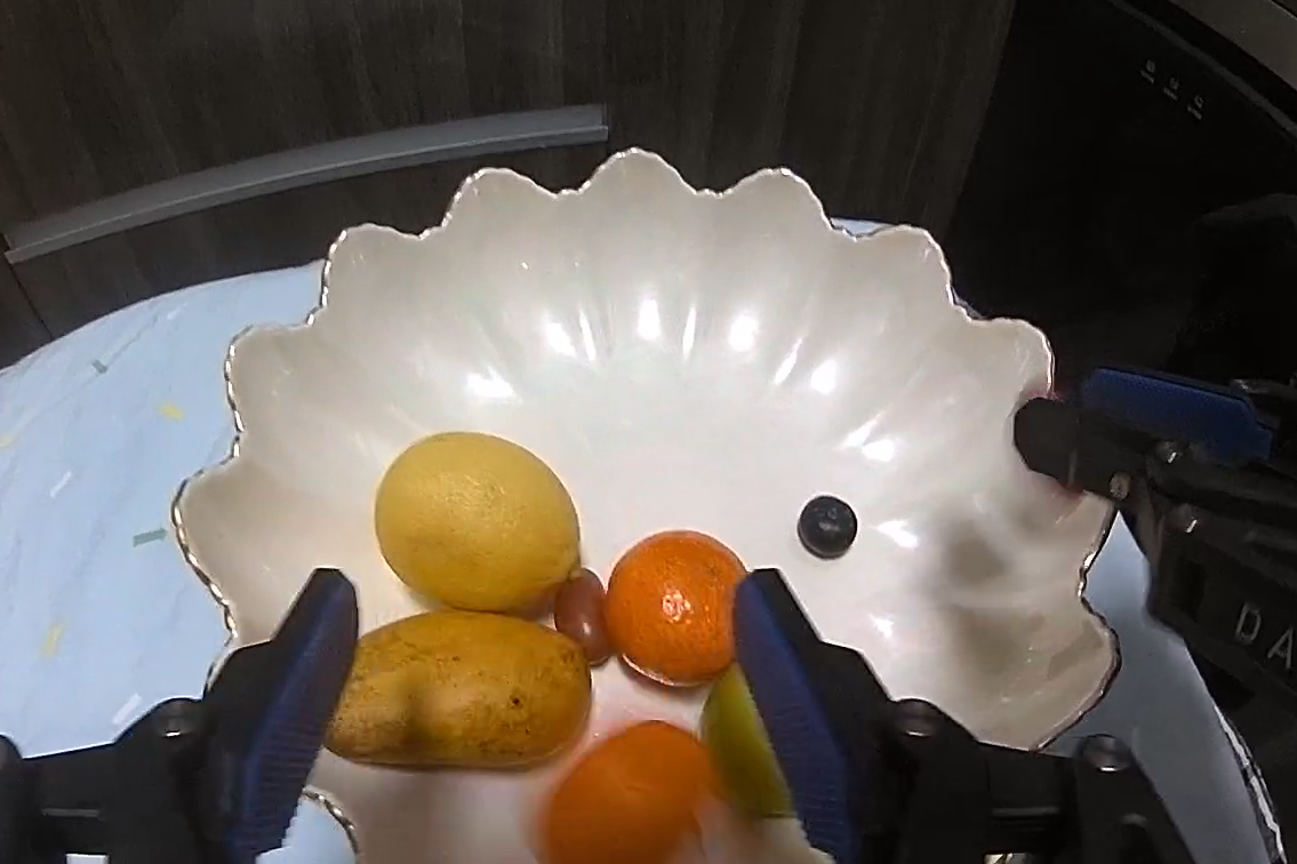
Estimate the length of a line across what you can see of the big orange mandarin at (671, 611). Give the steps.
True size ~ 4.3 cm
Opposite edges: (662, 680), (682, 530)
Size in the image = sqrt((682 - 662)**2 + (680 - 530)**2) = 151 px
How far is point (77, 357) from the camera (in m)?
0.31
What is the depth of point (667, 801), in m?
0.15
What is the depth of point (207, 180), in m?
0.54
